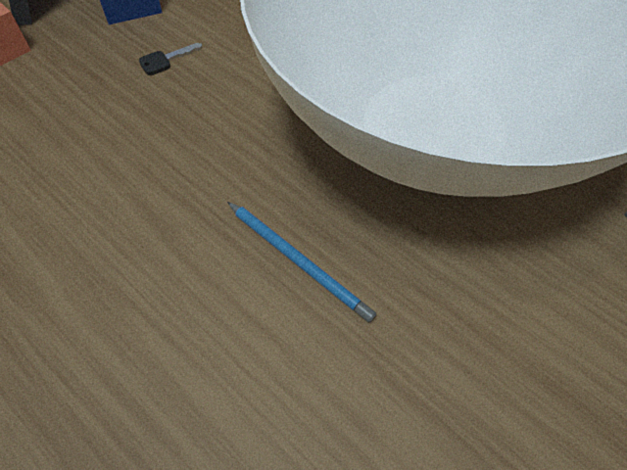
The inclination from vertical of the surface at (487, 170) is 11 degrees.
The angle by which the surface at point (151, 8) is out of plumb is 0 degrees.
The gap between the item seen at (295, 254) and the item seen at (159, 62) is 13.8 cm.
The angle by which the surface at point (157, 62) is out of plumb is 90 degrees.
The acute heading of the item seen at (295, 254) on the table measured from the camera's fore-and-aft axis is 49 degrees.
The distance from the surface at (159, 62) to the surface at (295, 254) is 20.1 cm.
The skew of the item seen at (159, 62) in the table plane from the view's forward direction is 57 degrees.
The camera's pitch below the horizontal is 58 degrees.
